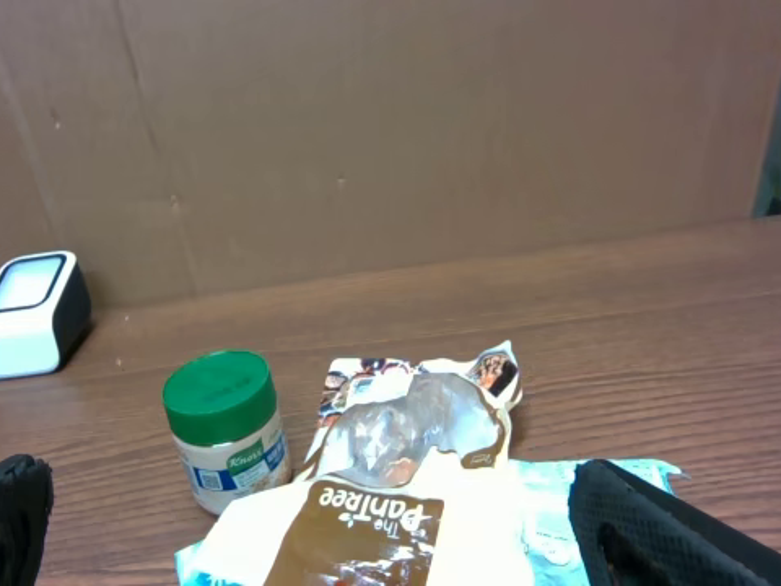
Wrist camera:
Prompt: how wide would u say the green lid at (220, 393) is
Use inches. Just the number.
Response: 2.4

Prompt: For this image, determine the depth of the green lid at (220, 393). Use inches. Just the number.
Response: 11.9

